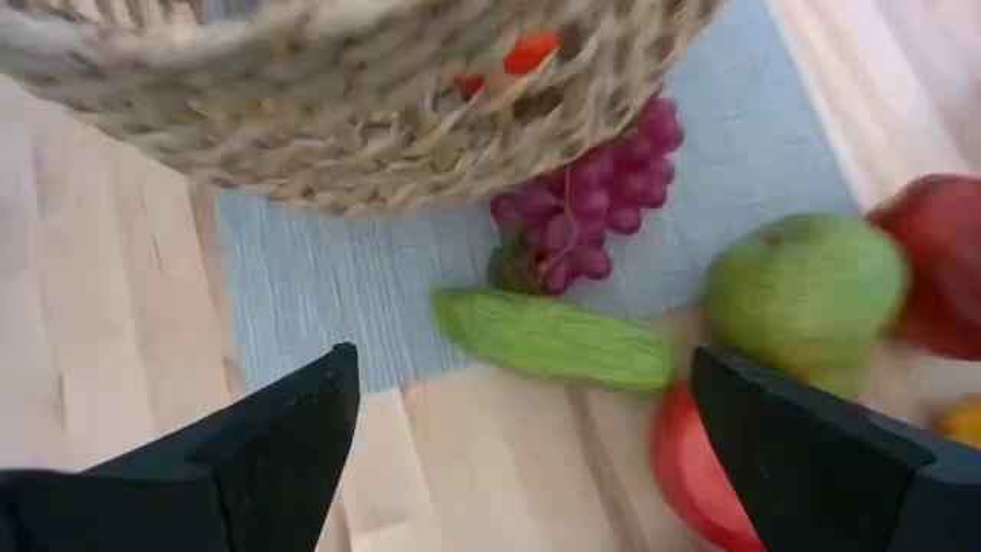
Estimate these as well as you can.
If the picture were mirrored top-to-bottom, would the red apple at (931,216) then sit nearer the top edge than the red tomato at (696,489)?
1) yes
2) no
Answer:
2) no
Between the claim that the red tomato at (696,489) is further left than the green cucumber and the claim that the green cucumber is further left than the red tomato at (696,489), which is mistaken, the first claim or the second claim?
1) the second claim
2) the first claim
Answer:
2) the first claim
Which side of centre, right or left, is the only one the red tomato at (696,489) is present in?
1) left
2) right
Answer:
2) right
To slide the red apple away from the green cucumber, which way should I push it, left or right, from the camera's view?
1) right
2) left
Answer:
1) right
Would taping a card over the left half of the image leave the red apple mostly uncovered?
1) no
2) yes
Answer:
2) yes
